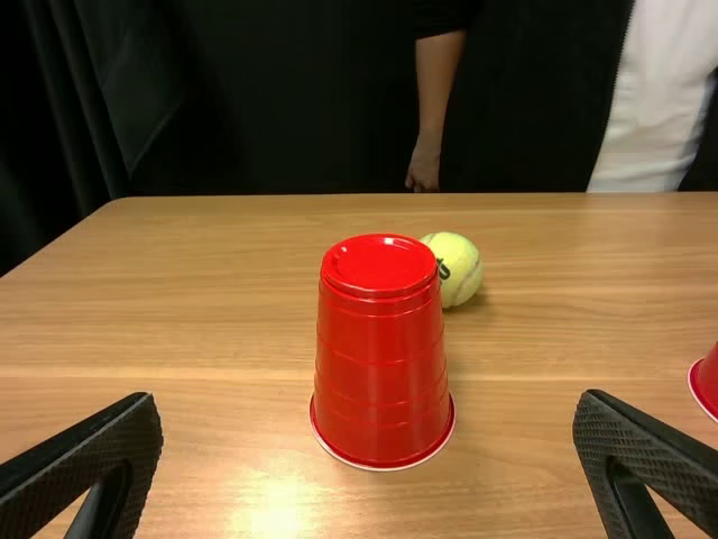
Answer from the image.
Where along the depth axis is the spot at (659, 92), counting from the camera? Reply in plain English. Close to 57.4 cm.
i need the depth for the spot at (80, 102)
Reply in plain English. Estimated at 63.4 cm.
I want to know how far the spot at (80, 102) is from the spot at (659, 92). Reply in plain English. Straight line: 80.7 cm.
I want to know how far the spot at (85, 30) is from the camera. Reply in plain English. Roughly 59.3 cm from the viewpoint.
Can you estimate how far the spot at (528, 197) is from the spot at (65, 407)? Reply in plain English. It's about 55.7 cm.
What's the camera's distance to the spot at (249, 404)? Reply in plain English. It's 29.8 cm away.
